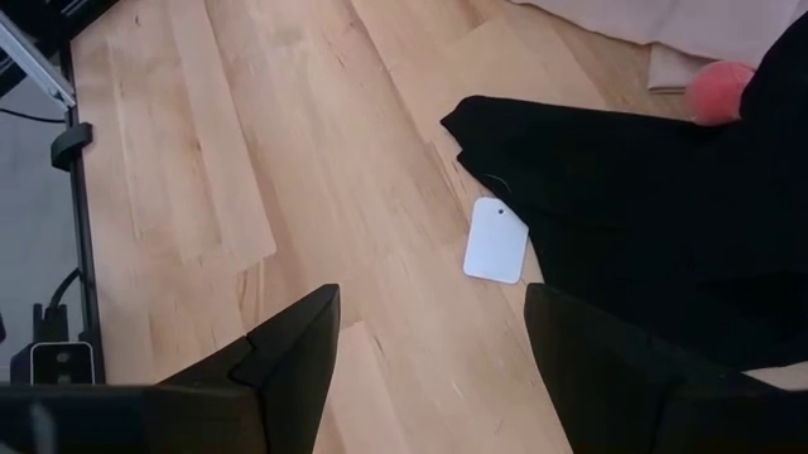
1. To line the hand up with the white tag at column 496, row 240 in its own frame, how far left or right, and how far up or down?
0.050 m to the right / 0.041 m down.
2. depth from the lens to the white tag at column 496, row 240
About 0.260 m.
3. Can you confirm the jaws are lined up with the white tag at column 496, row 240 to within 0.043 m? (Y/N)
N.
